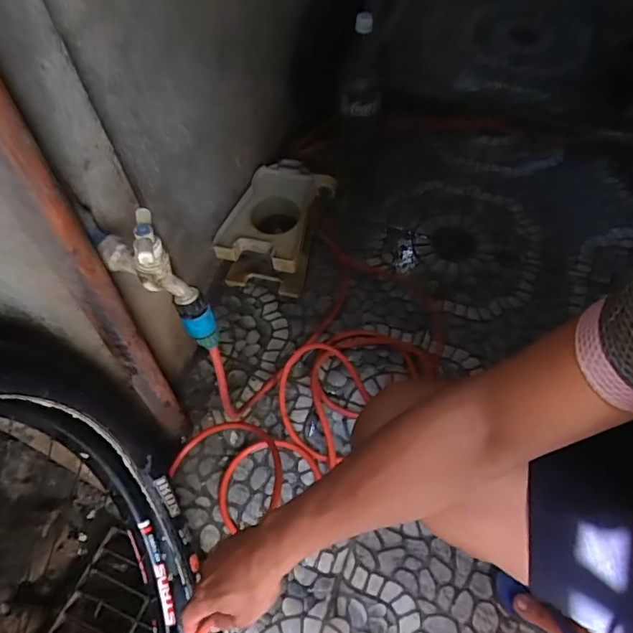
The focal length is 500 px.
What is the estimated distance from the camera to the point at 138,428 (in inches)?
28.72

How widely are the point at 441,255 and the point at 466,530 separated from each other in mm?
655

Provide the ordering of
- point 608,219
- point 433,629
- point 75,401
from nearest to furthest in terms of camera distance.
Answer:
point 75,401 → point 433,629 → point 608,219

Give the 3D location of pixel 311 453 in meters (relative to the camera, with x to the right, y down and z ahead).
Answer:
(-0.009, 0.221, 0.809)

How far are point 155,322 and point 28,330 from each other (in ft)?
0.780

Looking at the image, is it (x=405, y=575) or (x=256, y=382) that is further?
(x=256, y=382)

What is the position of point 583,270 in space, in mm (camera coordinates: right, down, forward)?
(521, -90, 975)

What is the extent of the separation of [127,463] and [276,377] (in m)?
0.310

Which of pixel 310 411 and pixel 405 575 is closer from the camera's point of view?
pixel 405 575

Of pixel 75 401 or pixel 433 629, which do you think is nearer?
pixel 75 401

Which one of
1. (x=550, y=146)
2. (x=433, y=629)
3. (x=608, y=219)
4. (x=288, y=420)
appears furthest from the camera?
(x=550, y=146)

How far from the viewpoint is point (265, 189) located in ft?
3.312

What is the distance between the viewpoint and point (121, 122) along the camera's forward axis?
65.9cm

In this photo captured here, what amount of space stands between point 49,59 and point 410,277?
71.7 centimetres

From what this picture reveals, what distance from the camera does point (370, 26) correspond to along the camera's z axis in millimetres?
973

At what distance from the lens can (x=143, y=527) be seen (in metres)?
0.650

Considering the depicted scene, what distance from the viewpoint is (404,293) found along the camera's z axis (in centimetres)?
98.2

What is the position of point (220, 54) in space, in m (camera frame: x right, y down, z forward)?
(-0.168, -0.458, 0.877)

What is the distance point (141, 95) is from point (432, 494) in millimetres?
606

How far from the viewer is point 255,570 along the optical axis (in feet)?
1.570

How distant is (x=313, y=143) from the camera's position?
1172 millimetres

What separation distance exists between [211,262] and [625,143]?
3.146 feet

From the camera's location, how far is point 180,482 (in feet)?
2.629
